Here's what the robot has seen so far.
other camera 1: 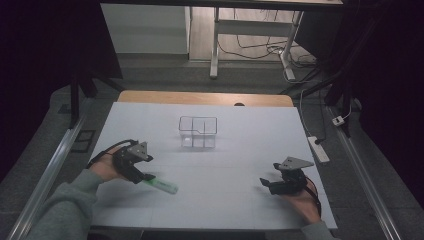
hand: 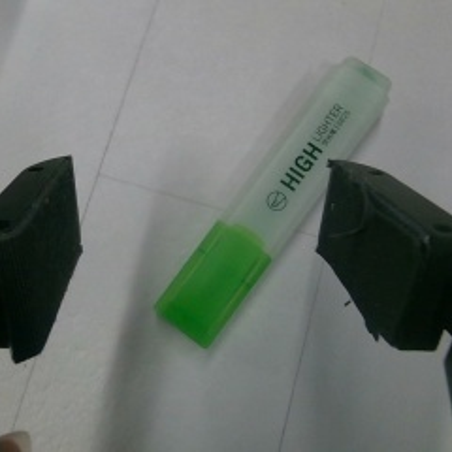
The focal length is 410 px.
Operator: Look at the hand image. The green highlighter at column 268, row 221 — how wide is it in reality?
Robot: 2.2 cm
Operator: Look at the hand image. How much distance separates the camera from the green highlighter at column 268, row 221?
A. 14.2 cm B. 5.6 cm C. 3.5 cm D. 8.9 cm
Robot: A
